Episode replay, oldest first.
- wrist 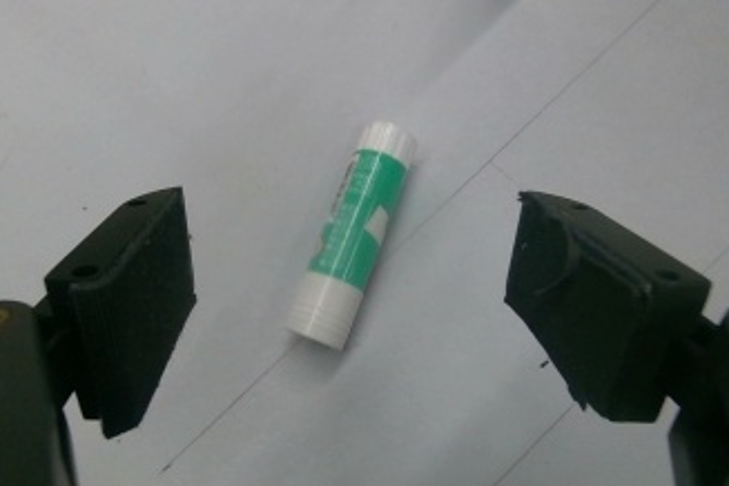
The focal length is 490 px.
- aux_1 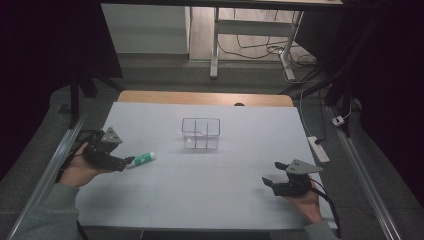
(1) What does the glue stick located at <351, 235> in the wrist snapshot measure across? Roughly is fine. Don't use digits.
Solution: Twenty-four millimetres
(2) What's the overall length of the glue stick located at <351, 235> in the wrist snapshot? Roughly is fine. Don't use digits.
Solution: Ninety-five millimetres
